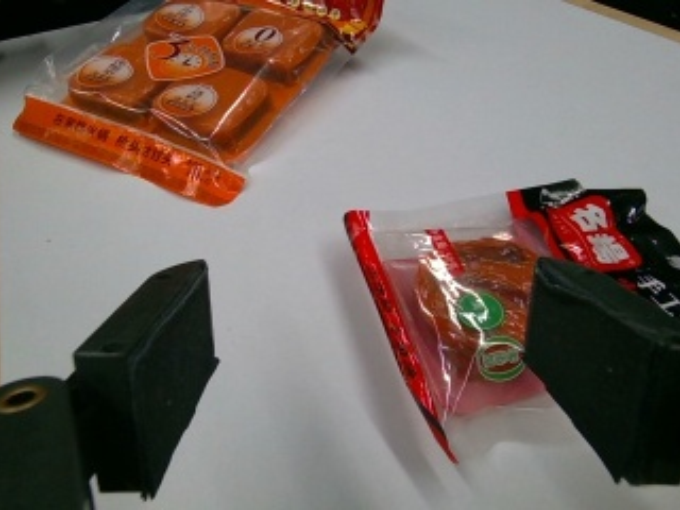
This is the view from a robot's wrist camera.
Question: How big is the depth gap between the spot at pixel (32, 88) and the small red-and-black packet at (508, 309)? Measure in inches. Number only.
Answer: 6.9

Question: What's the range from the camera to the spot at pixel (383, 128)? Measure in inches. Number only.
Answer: 11.8

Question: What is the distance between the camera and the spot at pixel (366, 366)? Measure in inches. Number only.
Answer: 7.2

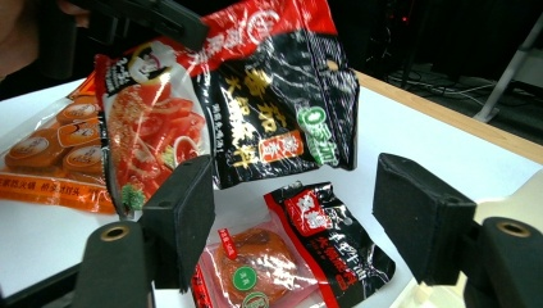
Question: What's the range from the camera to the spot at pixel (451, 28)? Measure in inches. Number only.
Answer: 68.8

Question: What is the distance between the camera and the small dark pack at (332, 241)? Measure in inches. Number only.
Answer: 9.3

